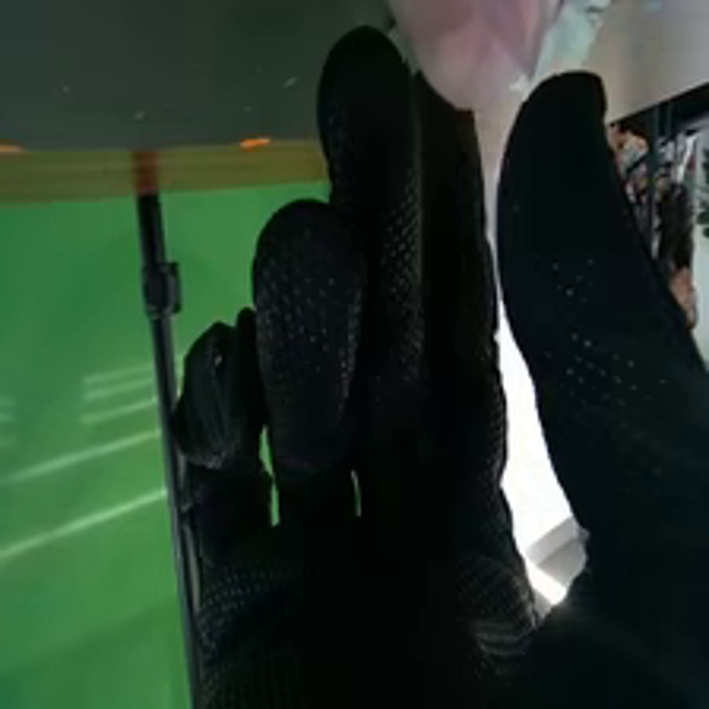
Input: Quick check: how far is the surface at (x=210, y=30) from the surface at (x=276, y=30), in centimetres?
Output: 2.9 cm
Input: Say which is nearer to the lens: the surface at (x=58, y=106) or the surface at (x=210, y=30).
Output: The surface at (x=210, y=30)
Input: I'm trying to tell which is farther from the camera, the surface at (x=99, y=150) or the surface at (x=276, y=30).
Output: The surface at (x=99, y=150)
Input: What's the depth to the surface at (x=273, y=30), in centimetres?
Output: 16.7 cm
